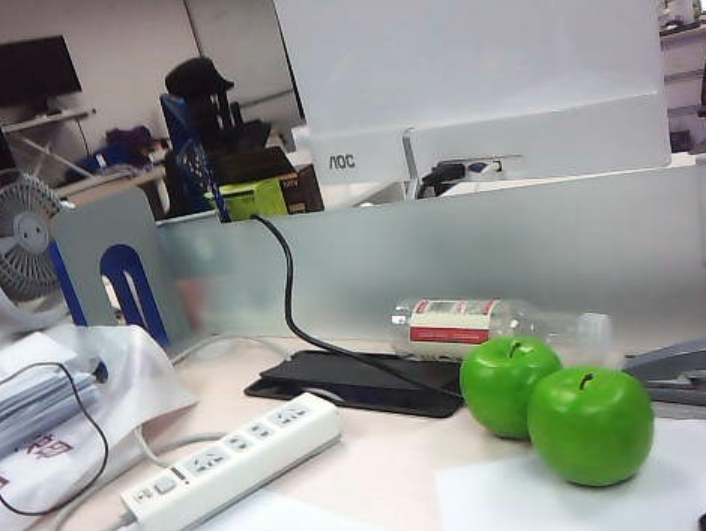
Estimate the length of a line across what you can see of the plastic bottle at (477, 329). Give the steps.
Physical size: about 20.7 cm
Endpoints: (390, 326), (609, 335)
Size in pixels = sqrt((609 - 390)^2 + (335 - 326)^2) = 219 px
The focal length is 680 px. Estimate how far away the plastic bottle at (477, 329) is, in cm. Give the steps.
Depth = focal length * physical size / size in pixels = 680 * 20.7 / 219 = 64.3 cm
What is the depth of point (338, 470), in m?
0.581
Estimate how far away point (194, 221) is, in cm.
93.0
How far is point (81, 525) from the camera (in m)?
0.616
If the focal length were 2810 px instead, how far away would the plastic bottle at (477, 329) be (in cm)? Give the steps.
Depth = focal length * physical size / size in pixels = 2810 * 20.7 / 219 = 265.6 cm
